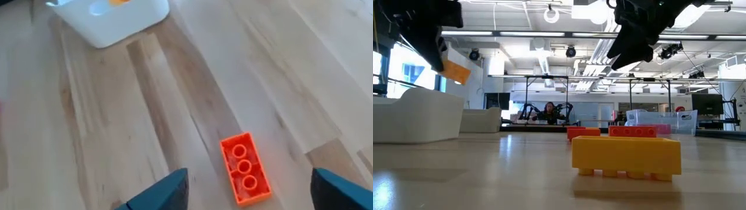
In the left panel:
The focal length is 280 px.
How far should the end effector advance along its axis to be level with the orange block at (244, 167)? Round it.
approx. 14 centimeters
